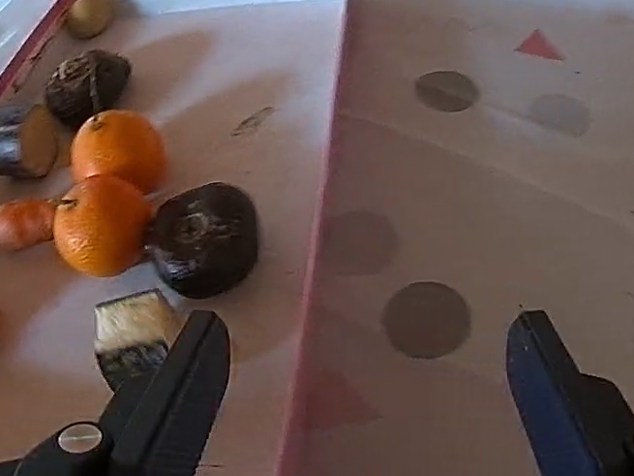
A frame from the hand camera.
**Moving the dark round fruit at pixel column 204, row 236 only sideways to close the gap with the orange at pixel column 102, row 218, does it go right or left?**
Left.

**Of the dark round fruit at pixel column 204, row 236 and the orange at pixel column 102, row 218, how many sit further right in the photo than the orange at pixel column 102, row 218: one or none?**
One.

